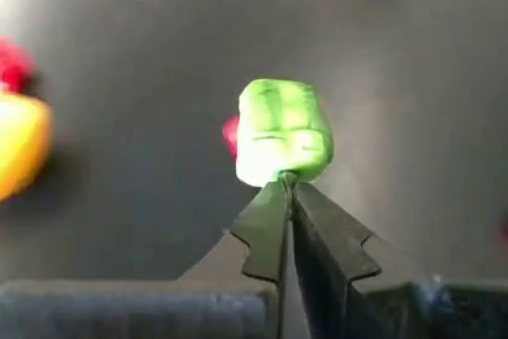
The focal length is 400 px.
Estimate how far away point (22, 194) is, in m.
0.21
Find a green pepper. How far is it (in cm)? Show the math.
Location: (286, 144)
Opposite edges: (237, 133), (330, 133)
Span in the image = 330 - 237 = 93 px
Actual span: about 2.7 cm
Distance = focal length * actual span / span in the image = 400 * 2.7 / 93 = 11.6 cm
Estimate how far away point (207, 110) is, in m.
0.22
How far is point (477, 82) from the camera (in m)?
0.21
